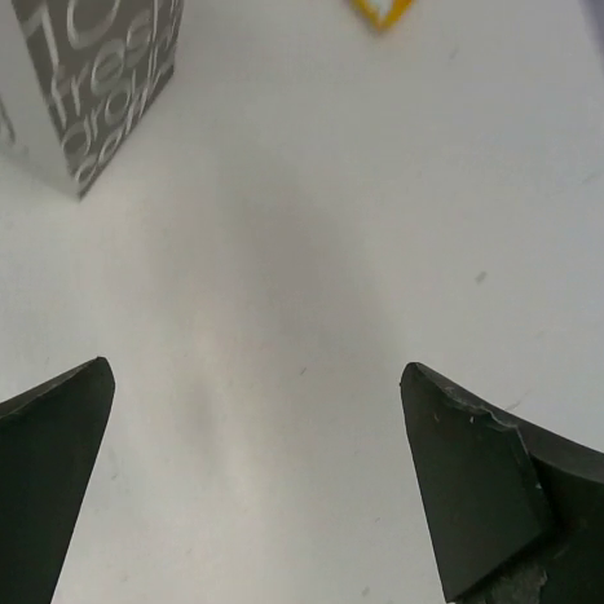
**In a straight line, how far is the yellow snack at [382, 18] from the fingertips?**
The distance from the fingertips to the yellow snack at [382, 18] is 393 millimetres.

